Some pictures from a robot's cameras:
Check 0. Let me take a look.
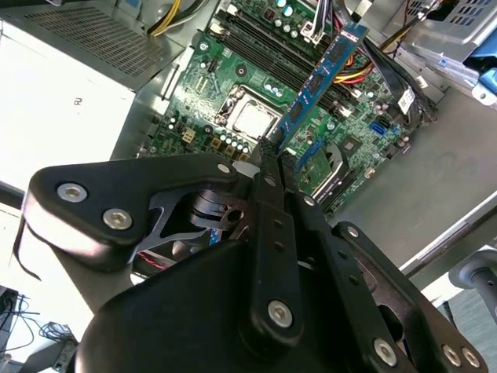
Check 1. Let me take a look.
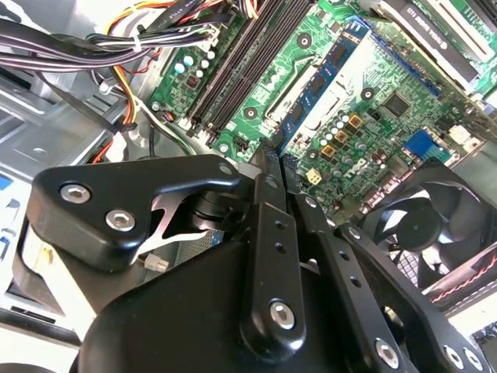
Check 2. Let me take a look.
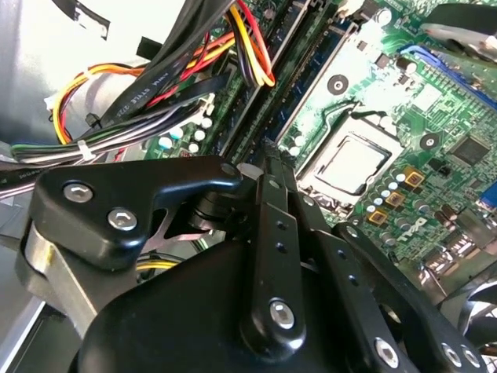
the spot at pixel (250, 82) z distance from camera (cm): 11.4
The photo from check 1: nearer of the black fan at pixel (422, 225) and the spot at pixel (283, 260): spot at pixel (283, 260)
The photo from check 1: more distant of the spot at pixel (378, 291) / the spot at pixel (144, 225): spot at pixel (378, 291)
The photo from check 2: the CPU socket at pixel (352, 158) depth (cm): 19.6
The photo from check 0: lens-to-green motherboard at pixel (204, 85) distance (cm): 32.3
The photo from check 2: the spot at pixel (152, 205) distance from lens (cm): 8.2
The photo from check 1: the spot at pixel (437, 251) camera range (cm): 21.7
